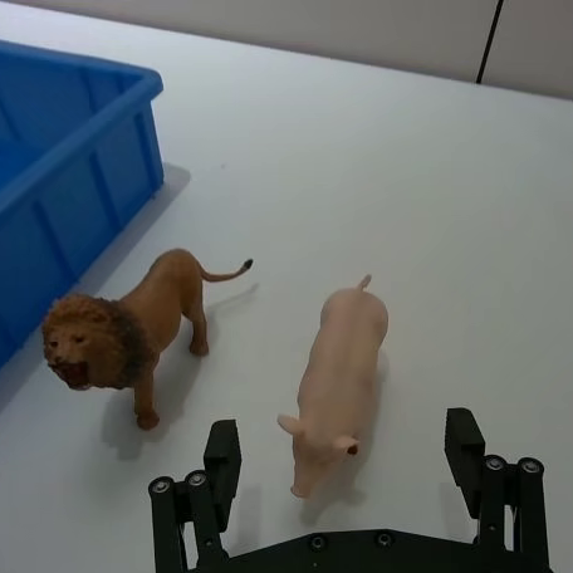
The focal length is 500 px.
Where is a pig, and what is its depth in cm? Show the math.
Position in the image: (342, 370)
Endpoints: (295, 496), (376, 297)
Size in the image = √((376 - 295)² + (496 - 297)²) = 215 px
Actual size ≈ 9.1 cm
Distance = focal length × actual size / size in the image = 500 × 9.1 / 215 = 21.2 cm
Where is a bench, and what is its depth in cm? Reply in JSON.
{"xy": [557, 251], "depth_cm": 32.0}
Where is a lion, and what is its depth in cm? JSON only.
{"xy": [136, 327], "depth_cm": 18.6}
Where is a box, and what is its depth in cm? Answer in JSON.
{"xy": [68, 189], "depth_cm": 24.7}
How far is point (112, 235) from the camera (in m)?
0.298
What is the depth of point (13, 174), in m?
0.333
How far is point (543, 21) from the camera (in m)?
0.441
